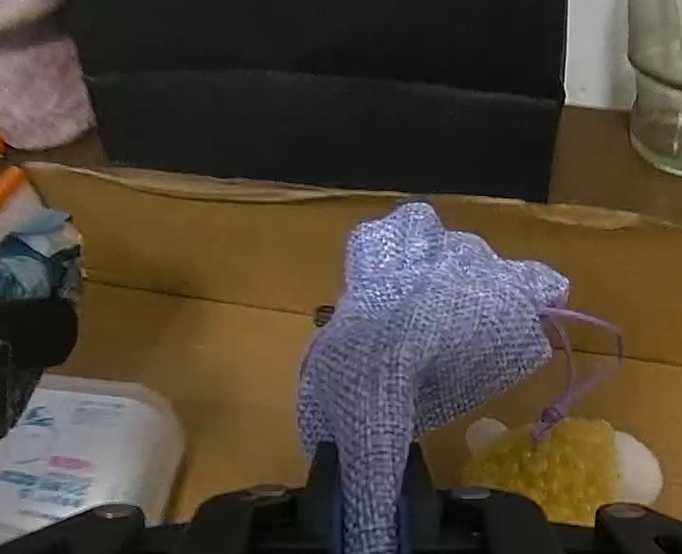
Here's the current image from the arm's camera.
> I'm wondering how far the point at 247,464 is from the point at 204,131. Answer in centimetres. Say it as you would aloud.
Twenty centimetres.
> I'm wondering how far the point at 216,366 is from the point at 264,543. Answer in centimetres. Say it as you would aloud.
Twenty-two centimetres.
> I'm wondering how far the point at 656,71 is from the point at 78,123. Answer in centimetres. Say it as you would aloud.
Thirty-six centimetres.
